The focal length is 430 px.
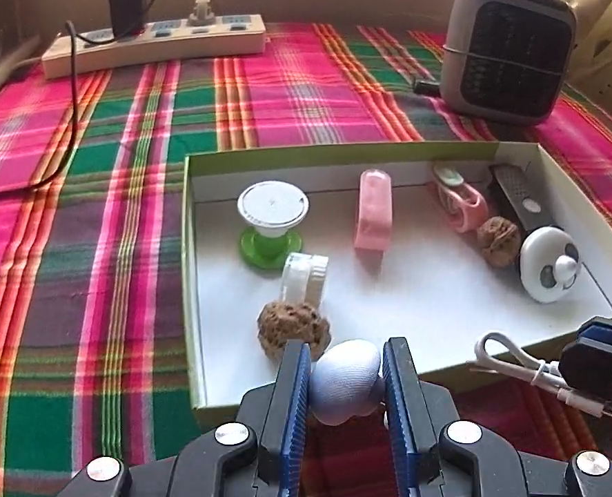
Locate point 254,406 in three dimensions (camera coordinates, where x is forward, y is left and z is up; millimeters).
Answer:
(92, 12, -36)

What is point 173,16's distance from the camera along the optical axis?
0.536 m

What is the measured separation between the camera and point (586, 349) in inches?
4.39

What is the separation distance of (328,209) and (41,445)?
0.200m

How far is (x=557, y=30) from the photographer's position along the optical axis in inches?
11.06

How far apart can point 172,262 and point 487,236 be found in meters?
0.171

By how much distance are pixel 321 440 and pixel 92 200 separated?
0.199 metres

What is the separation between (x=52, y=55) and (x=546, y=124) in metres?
0.532

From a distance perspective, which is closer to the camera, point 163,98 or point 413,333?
point 413,333

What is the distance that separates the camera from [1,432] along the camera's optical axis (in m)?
0.143

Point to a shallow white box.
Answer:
[200, 299]

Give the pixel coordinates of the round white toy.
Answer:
(548, 264)

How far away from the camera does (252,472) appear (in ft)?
0.244

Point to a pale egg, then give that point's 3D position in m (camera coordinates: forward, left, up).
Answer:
(345, 378), at (0.105, -0.010, -0.033)

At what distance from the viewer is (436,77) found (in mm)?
420

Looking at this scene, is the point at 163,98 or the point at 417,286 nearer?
the point at 417,286

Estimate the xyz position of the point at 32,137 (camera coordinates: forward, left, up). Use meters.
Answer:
(0.296, 0.233, 0.091)

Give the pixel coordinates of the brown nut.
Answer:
(293, 330)

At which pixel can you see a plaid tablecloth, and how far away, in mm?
(21, 299), 193 mm

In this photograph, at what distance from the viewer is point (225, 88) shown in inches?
14.05

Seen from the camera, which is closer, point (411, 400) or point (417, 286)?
point (411, 400)

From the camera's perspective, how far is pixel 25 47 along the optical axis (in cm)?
46.9
